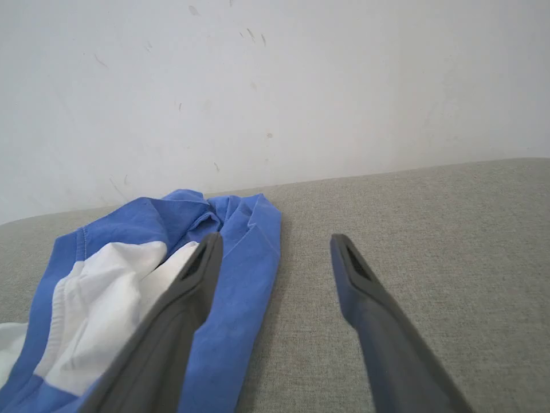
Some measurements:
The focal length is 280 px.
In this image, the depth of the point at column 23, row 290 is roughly 308 millimeters.
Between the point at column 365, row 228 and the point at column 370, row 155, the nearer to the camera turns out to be the point at column 365, row 228.
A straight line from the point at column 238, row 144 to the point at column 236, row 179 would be 80 millimeters long.
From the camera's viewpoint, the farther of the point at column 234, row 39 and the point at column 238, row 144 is the point at column 238, row 144.
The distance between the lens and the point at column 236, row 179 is 591 millimeters.
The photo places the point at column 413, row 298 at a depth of 204 millimeters.
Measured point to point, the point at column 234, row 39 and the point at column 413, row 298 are 439 millimeters apart.
